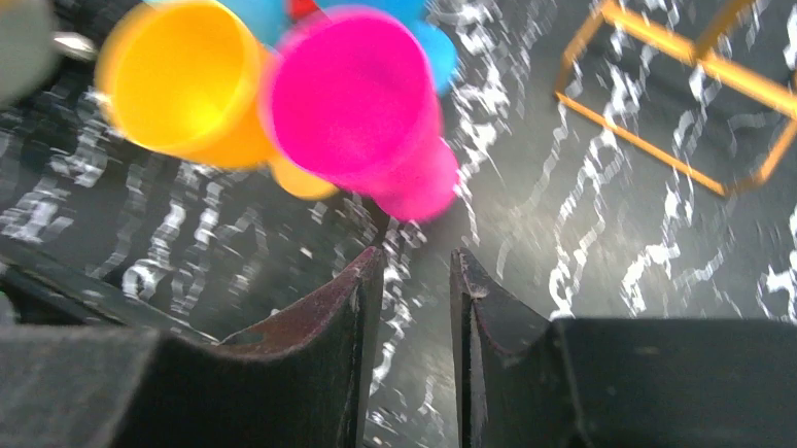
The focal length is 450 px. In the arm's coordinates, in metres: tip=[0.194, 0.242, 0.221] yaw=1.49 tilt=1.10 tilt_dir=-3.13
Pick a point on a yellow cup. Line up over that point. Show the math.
Yellow cup: pixel (183, 59)
Spot straight below the gripper: (474, 284)
Gap right in the image ≈ -0.154 m
Gap up in the image ≈ 0.127 m
Image right, in the arm's axes = (cos(yaw), sin(yaw)) = (cos(1.49), sin(1.49)) = (0.081, 0.997)
Image up, in the arm's axes = (-sin(yaw), cos(yaw)) = (-0.997, 0.081)
Move = gap right × image right + gap up × image up = -0.154 × (0.081, 0.997) + 0.127 × (-0.997, 0.081) = (-0.139, -0.143) m
Target = tip + move = (0.194, 0.242) + (-0.139, -0.143) = (0.055, 0.099) m
Length of the move = √((-0.139)² + (-0.143)²) = 0.199 m
Already lined up (within 0.02 m)? 0.199 ≥ 0.02, so no
